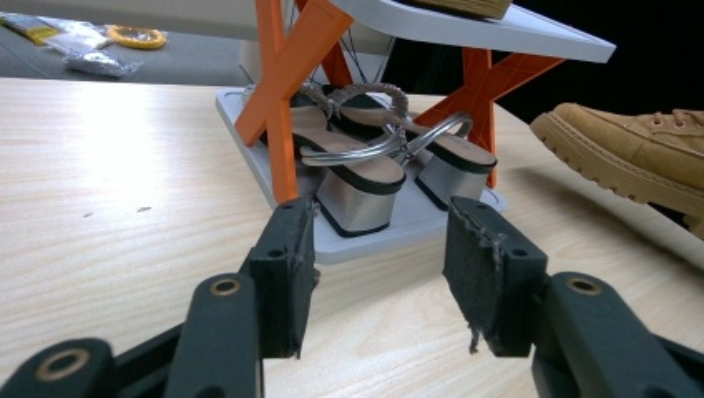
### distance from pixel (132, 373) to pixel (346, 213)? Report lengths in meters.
0.212

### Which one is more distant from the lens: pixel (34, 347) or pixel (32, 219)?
pixel (32, 219)

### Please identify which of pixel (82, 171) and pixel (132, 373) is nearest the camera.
pixel (132, 373)

